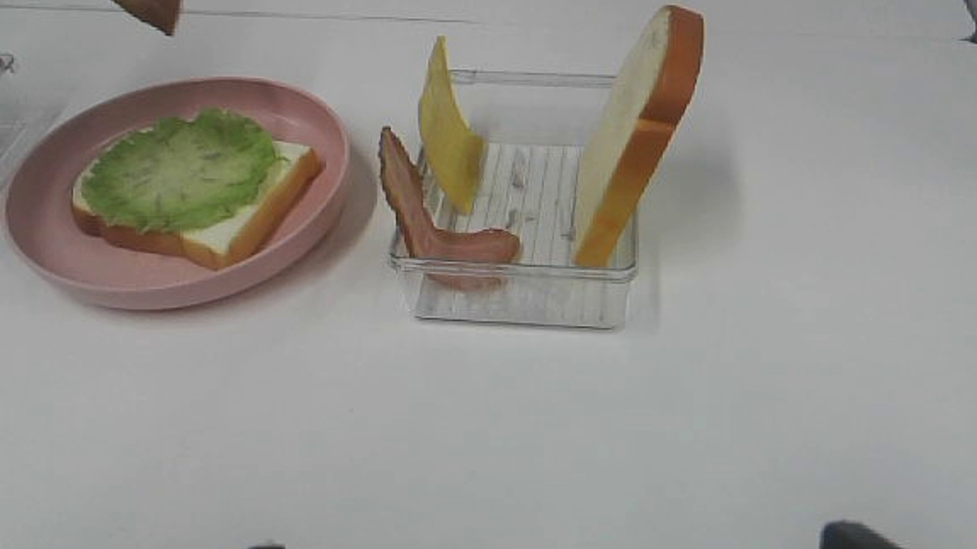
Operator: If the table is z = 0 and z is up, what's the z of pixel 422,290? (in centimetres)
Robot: 2.1 centimetres.
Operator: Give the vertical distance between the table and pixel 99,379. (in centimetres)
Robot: 0.0 centimetres.
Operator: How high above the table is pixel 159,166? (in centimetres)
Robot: 2.9 centimetres.
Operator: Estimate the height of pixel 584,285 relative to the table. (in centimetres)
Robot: 3.1 centimetres.
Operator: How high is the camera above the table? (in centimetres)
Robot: 35.1 centimetres.
